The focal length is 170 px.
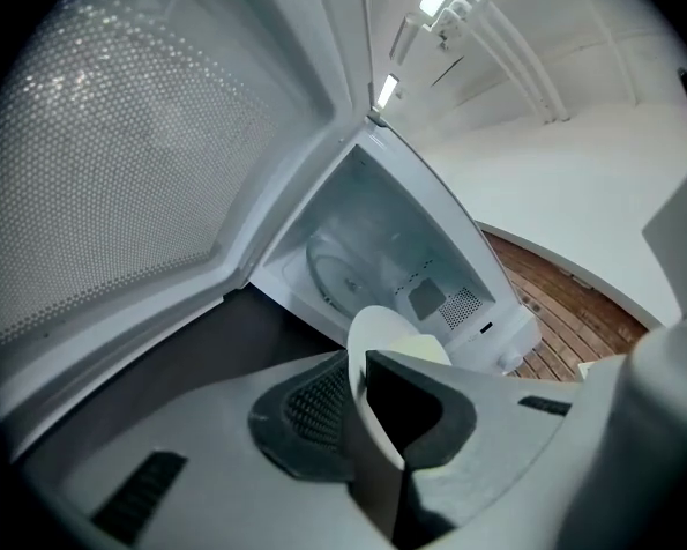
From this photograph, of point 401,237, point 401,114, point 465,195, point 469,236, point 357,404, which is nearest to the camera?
point 357,404

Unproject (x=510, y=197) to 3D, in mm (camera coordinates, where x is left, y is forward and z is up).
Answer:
(-1117, 813, 514)

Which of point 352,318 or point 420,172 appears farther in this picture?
point 352,318

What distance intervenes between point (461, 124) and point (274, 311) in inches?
142.06

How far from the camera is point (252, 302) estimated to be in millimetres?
209

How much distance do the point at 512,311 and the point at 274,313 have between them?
353 mm

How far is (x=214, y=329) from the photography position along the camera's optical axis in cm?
15.1

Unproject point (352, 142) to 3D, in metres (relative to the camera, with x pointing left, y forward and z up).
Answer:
(-0.007, 0.139, 0.125)

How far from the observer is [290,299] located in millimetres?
222

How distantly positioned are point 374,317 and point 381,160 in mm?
146

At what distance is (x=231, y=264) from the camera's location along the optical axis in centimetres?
14.9

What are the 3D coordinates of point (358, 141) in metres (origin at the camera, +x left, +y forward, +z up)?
(-0.013, 0.139, 0.126)

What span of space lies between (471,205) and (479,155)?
902 millimetres

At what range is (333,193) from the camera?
1.257ft

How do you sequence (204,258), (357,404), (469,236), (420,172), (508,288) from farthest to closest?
(508,288)
(469,236)
(420,172)
(204,258)
(357,404)

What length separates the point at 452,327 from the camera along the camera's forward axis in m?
0.25

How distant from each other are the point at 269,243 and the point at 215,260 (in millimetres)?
62

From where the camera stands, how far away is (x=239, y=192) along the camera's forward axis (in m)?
0.10

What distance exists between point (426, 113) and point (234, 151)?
3996 millimetres

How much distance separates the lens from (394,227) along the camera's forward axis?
42.4 cm

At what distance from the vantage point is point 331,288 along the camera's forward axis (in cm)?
30.1

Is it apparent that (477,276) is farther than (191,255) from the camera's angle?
Yes

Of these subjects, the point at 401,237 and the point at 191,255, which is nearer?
the point at 191,255
